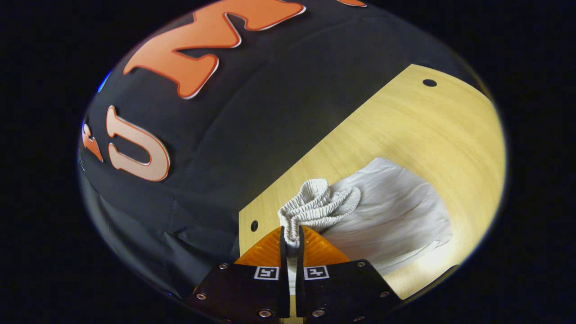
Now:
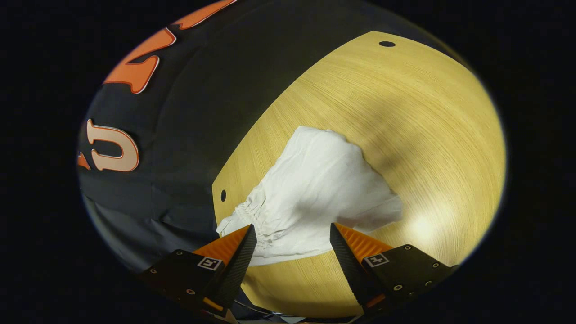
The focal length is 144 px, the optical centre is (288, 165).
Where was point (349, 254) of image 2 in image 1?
on the gripper
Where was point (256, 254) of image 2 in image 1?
hidden
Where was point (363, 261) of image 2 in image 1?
on the gripper
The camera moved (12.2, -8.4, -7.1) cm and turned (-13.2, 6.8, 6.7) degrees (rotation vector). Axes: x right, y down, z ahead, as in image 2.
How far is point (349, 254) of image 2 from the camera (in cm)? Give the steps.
Match in image 1: it moves with the camera, so can't triangulate
Depth by eye ≈ 8.1 cm
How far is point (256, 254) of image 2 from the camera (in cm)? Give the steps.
Match in image 1: hidden, so can't triangulate
Depth by eye ≈ 29.3 cm
